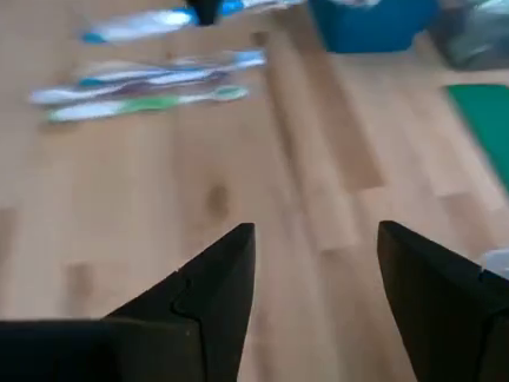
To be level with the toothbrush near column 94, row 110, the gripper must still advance 256 millimetres.
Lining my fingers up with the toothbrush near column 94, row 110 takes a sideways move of 191 millimetres to the left.
